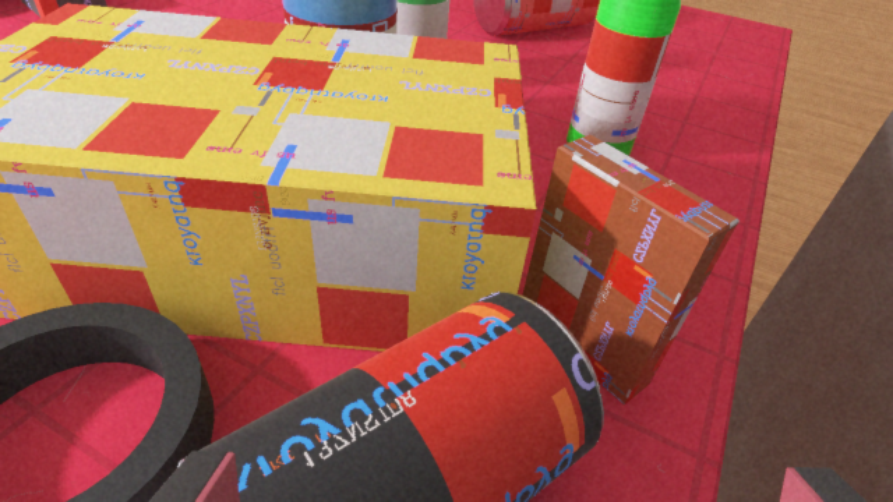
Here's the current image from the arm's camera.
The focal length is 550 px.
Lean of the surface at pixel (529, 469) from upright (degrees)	24°
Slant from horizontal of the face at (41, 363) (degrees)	90°
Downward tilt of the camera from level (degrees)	41°
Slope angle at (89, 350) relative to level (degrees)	90°
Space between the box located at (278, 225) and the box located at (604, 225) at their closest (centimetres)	1 centimeter
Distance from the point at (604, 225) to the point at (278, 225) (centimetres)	12 centimeters
